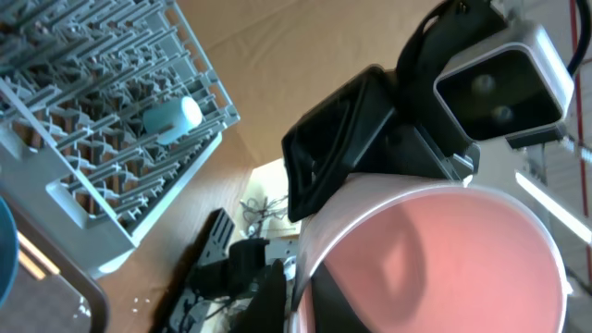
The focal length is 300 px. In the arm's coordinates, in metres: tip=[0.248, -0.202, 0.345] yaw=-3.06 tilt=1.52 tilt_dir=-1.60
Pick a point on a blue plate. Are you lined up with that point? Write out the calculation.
Blue plate: pixel (9, 240)
Spot straight below the gripper: (295, 273)
Gap right in the picture ~ 0.002 m
Gap up in the picture ~ 0.135 m
Picture right, in the arm's axes = (cos(yaw), sin(yaw)) = (cos(-3.06), sin(-3.06)) = (-0.997, -0.082)
Picture up, in the arm's axes = (-sin(yaw), cos(yaw)) = (0.082, -0.997)
Move = gap right * picture right + gap up * picture up = 0.002 * (-0.997, -0.082) + 0.135 * (0.082, -0.997) = (0.009, -0.135) m
Goal = tip + move = (0.248, -0.202) + (0.009, -0.135) = (0.257, -0.337) m
Distance to move = sqrt(0.009**2 + (-0.135)**2) = 0.135 m
Lined up (within 0.02 m)? 0.135 >= 0.02, so no
